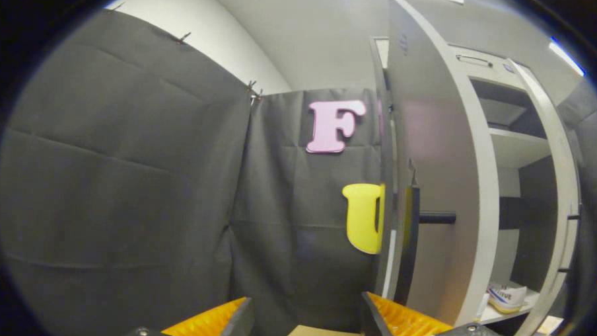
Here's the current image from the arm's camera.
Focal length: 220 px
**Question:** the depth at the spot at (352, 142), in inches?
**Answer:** 39.8 in

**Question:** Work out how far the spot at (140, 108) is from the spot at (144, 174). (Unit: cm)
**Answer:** 30.0 cm

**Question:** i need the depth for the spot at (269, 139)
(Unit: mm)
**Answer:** 1131 mm

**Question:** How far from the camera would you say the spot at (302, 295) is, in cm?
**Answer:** 83.0 cm

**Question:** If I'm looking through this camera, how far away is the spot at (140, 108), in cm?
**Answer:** 62.4 cm

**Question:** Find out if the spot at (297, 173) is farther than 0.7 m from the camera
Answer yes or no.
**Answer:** yes

